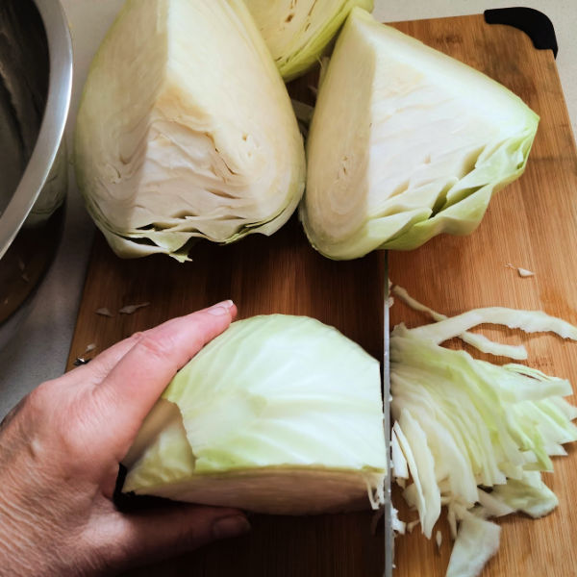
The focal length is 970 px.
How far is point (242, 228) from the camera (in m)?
0.54
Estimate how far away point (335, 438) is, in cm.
44.8
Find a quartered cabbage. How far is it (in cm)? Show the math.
Position in the image: (267, 424)
Endpoints: (131, 449), (381, 403)
Size in the image = sqrt((381 - 131)^2 + (449 - 403)^2) = 254 px
Real size: about 12.0 cm
Distance = focal length * real size / size in the image = 970 * 12.0 / 254 = 45.8 cm
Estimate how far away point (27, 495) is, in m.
0.44
